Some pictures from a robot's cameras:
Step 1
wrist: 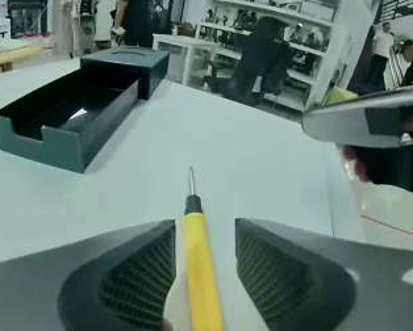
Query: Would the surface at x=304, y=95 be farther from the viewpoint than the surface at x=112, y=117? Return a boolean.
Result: True
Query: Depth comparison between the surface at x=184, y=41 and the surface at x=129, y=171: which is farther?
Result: The surface at x=184, y=41
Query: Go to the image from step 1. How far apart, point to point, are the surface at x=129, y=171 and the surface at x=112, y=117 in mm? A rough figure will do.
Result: 83 mm
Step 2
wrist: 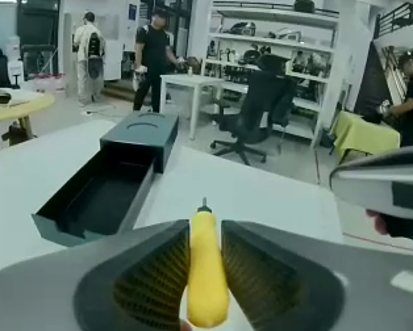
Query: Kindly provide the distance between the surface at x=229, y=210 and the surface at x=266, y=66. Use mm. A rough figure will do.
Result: 1475 mm
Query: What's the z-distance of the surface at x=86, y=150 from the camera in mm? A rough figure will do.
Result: 504 mm
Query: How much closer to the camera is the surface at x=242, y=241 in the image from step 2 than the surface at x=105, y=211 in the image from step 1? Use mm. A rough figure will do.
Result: 69 mm
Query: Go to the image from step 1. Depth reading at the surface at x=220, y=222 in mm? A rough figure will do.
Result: 193 mm
